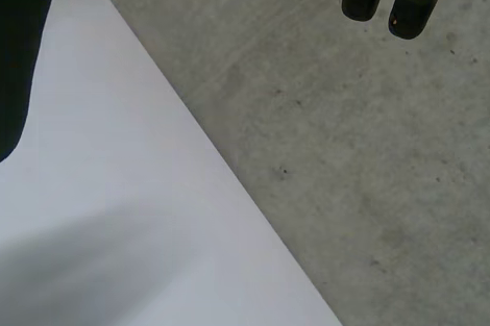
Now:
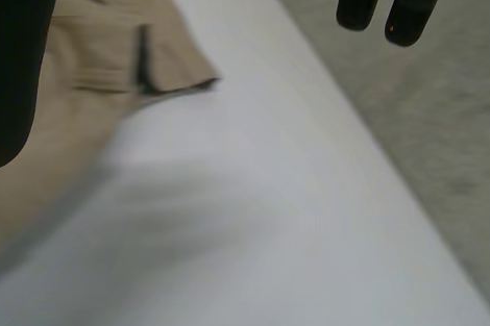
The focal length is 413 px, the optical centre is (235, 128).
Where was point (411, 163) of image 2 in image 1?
[239, 155]
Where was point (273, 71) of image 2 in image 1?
[95, 75]
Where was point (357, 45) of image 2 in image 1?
[186, 45]
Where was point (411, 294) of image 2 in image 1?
[230, 278]
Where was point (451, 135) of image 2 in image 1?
[270, 128]
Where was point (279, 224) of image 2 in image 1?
[87, 235]
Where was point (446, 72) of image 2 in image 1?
[263, 71]
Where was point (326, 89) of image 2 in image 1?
[157, 89]
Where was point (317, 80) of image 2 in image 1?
[147, 81]
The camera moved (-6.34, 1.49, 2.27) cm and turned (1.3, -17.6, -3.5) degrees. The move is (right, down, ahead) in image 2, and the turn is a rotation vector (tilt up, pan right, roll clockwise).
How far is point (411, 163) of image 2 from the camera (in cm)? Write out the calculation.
Same point in image 1: (239, 155)
Lens distortion: small
Corrected for the turn = (239, 155) rotated by (-1.3, 17.6, 3.5) degrees = (368, 170)
Disparity in x = 368 - 411 = -43 px
Pixels from centre = 368 - 235 = 133 px
Depth = (focal length * move right - pixels from centre * move ahead) / disparity = (413 * (-6.34) - 133 * 2.27) / (-43) = (-2618.42 - 301.91) / (-43) = -2920.33 / (-43) = 67.9 cm
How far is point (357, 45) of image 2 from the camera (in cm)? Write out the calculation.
Same point in image 1: (186, 45)
Lens distortion: small
Corrected for the turn = (186, 45) rotated by (-1.3, 17.6, 3.5) degrees = (319, 55)
Disparity in x = 319 - 357 = -38 px
Pixels from centre = 319 - 235 = 84 px
Depth = (focal length * move right - pixels from centre * move ahead) / disparity = (413 * (-6.34) - 84 * 2.27) / (-38) = (-2618.42 - 190.68) / (-38) = -2809.1 / (-38) = 73.9 cm
